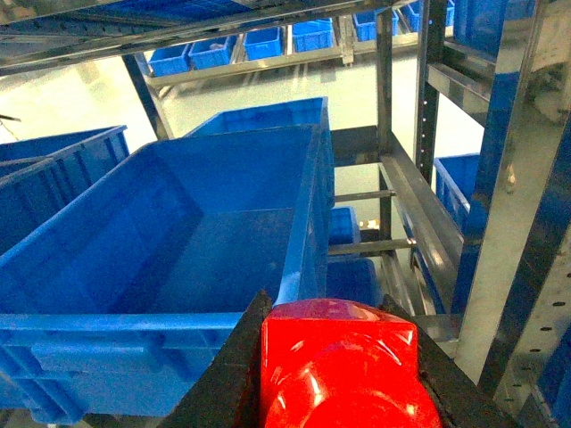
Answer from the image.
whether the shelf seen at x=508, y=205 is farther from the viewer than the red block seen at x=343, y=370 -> Yep.
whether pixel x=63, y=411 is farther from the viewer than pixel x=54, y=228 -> Nope.
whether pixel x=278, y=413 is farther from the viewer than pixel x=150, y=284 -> Nope.
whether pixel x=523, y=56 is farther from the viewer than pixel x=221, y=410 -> Yep.
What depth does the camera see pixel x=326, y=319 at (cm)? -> 7.0 cm.
